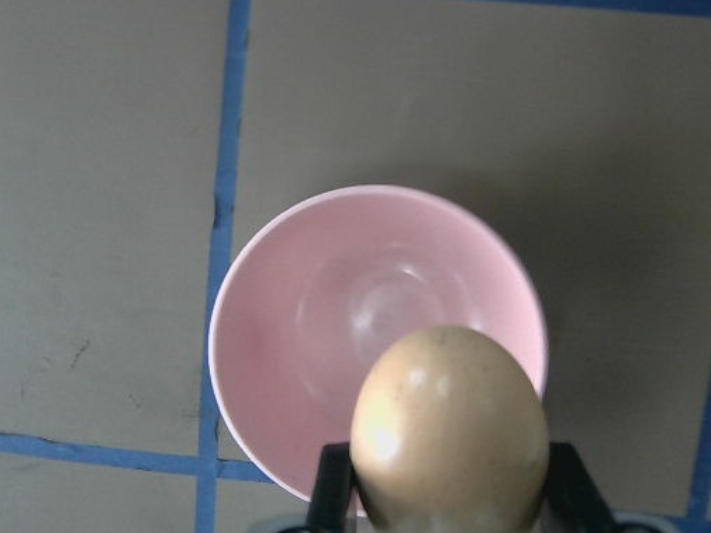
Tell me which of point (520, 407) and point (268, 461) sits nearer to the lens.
In this photo, of point (520, 407) and point (268, 461), the one closer to the camera is point (520, 407).
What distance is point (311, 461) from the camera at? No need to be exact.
The distance between the lens and point (311, 461) is 28 cm.
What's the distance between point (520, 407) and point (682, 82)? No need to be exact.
Between point (520, 407) and point (682, 82), the distance is 21 cm.
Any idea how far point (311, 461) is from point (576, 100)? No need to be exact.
The segment joining point (311, 461) and point (576, 100) has a length of 20 cm.
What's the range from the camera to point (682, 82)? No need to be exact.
Point (682, 82) has a depth from the camera of 28 cm.
